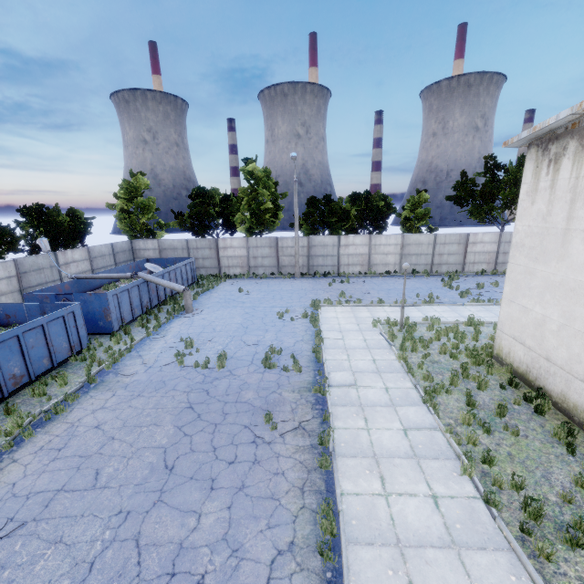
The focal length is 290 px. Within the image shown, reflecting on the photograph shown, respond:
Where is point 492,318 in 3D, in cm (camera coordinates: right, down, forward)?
(1104, 148, 1609)

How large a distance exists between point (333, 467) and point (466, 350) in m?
8.80

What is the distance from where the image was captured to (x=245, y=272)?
28.7 metres

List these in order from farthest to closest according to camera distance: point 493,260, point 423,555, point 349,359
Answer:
1. point 493,260
2. point 349,359
3. point 423,555

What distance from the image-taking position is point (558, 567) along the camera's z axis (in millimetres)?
4988

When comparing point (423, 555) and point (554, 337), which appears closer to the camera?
point (423, 555)

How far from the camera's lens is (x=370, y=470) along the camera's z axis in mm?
6934

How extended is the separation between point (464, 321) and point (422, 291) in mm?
6532

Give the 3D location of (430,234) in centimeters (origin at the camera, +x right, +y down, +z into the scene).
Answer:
(1262, -521, 2666)

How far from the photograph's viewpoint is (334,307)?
1878cm

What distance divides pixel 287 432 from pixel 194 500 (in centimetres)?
278

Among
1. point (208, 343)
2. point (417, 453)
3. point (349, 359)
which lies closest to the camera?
point (417, 453)

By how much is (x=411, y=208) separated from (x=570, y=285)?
2465cm

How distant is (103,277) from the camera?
18.0 metres

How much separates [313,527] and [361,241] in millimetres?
24305

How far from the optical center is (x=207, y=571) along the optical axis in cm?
505

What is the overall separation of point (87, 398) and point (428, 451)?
35.4 ft

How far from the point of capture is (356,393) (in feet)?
32.3

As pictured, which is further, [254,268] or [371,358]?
[254,268]

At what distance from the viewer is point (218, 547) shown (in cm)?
542

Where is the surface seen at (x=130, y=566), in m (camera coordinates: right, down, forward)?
(-2.85, 4.85, 5.16)

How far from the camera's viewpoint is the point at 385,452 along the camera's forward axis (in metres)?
7.45
